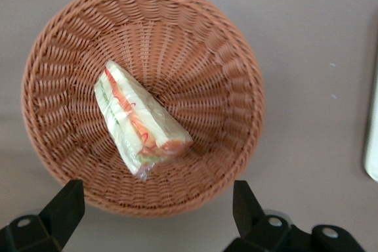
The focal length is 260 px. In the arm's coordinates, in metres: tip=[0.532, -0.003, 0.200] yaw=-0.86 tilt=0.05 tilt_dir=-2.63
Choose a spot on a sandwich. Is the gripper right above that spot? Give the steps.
Sandwich: pixel (140, 119)
Going straight down, the gripper lands at: (167, 139)
Offset right in the picture ≈ -0.027 m
Offset up in the picture ≈ 0.016 m
Picture right, in the arm's axes = (cos(yaw), sin(yaw)) = (cos(-0.86), sin(-0.86)) = (0.652, -0.758)
Picture up, in the arm's axes = (-sin(yaw), cos(yaw)) = (0.758, 0.652)
Move = offset right × picture right + offset up × picture up = -0.027 × (0.652, -0.758) + 0.016 × (0.758, 0.652) = (-0.005, 0.031) m
Goal = tip + move = (0.532, -0.003) + (-0.005, 0.031) = (0.527, 0.028) m
Length of the move = √((-0.005)² + 0.031²) = 0.031 m
Lined up (within 0.02 m)? 0.031 ≥ 0.02, so no
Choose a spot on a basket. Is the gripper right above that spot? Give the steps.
Basket: pixel (211, 73)
Going straight down, the gripper lands at: (167, 139)
Offset right in the picture ≈ 0.054 m
Offset up in the picture ≈ 0.052 m
Picture right, in the arm's axes = (cos(yaw), sin(yaw)) = (cos(-0.86), sin(-0.86)) = (0.652, -0.758)
Picture up, in the arm's axes = (-sin(yaw), cos(yaw)) = (0.758, 0.652)
Move = offset right × picture right + offset up × picture up = 0.054 × (0.652, -0.758) + 0.052 × (0.758, 0.652) = (0.075, -0.007) m
Goal = tip + move = (0.532, -0.003) + (0.075, -0.007) = (0.607, -0.010) m
Length of the move = √(0.075² + (-0.007)²) = 0.075 m
Lined up (within 0.02 m)? 0.075 ≥ 0.02, so no
